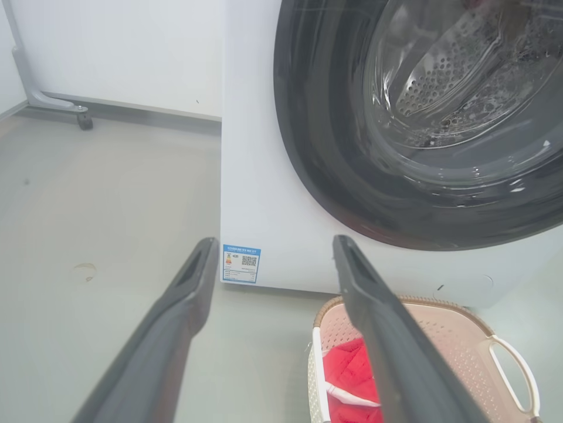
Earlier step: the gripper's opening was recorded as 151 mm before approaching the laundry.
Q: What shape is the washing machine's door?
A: Round
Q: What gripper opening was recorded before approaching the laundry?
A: 151 mm
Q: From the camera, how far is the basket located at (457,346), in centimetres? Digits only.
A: 48.9
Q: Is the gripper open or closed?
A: The gripper is open.
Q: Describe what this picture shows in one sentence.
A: A gripper with two dark fingers is in front of a white front-loading washing machine, with a laundry basket holding red fabric on the floor below.
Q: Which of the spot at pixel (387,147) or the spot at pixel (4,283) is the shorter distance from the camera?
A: spot at pixel (387,147)
